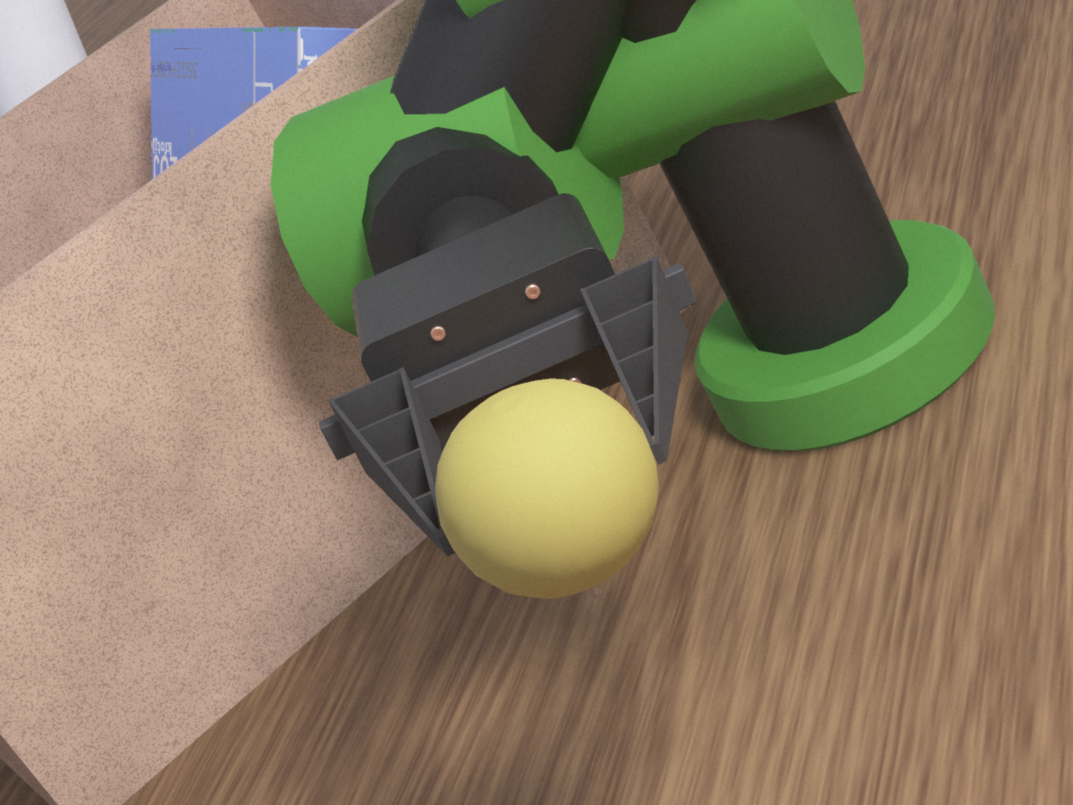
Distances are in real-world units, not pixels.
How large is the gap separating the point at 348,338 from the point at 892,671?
32.0cm

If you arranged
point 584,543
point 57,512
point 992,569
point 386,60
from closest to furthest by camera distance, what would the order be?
point 584,543
point 992,569
point 57,512
point 386,60

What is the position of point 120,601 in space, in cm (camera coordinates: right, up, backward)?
(-18.4, -8.8, -84.9)

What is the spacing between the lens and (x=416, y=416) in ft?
1.98

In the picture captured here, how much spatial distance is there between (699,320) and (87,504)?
327 millimetres

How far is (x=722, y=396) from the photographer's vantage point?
0.85 m

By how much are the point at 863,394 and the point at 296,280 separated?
260 mm

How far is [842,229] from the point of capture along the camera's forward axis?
809 mm

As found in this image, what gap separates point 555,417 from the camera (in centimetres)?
52.3

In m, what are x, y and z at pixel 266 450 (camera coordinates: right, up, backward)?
(-0.124, -0.022, -0.878)

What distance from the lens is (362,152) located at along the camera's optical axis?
763 millimetres

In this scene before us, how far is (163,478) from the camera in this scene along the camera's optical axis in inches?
33.54

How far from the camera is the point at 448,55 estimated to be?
2.434 feet

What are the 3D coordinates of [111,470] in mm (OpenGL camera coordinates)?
(-185, -29, -838)

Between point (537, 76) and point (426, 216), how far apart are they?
6.9 cm

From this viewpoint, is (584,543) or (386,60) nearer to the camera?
(584,543)

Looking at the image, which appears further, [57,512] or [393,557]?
[393,557]

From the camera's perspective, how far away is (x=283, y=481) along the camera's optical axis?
0.89 meters

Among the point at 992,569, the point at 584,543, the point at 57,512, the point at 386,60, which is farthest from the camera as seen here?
the point at 386,60

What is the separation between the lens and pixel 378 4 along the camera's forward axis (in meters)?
1.03

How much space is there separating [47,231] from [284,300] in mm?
293

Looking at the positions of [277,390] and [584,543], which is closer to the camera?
[584,543]

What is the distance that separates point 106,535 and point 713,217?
298mm
